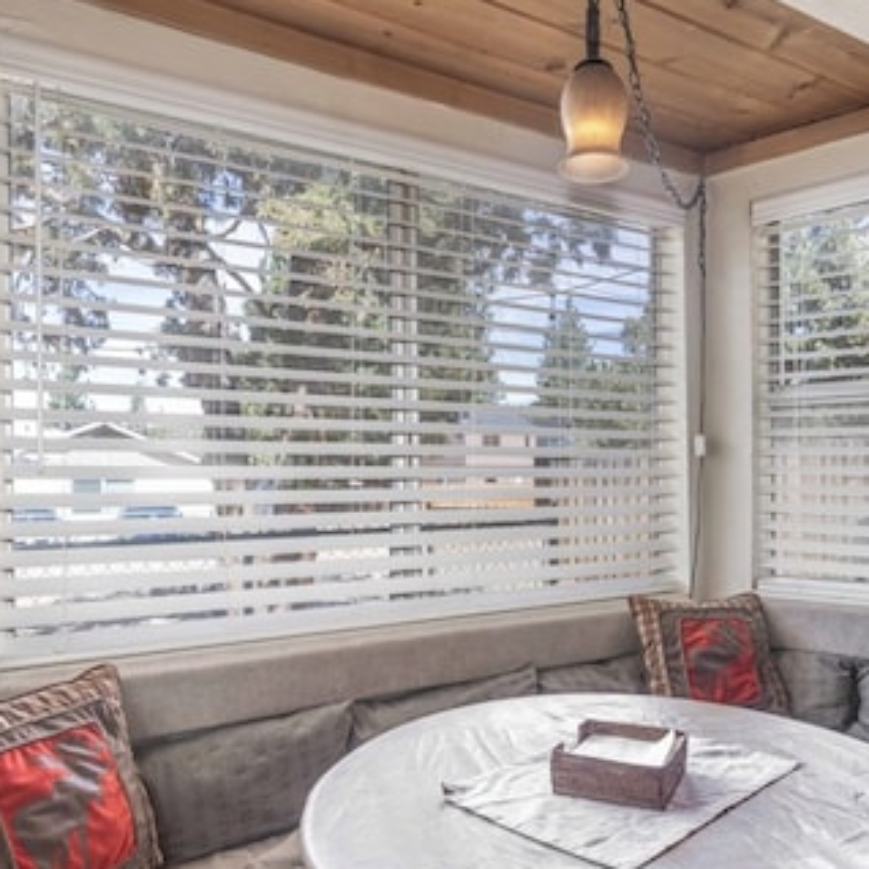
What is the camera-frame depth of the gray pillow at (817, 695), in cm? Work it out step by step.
Edge pixels: (818, 652), (818, 725)
Actual size across the line of sight ~ 22.5 cm
Apparent size = 725 - 652 = 73 px
Focal length ~ 850 px
Distance from the camera = focal length * actual size / apparent size = 850 * 22.5 / 73 = 262.0 cm
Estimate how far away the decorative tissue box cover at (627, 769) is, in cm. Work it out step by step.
Edge pixels: (550, 752), (685, 771)
Actual size across the line of sight ~ 20.2 cm
Apparent size = sqrt((685 - 550)**2 + (771 - 752)**2) = 136 px
Distance from the camera = focal length * actual size / apparent size = 850 * 20.2 / 136 = 126.2 cm
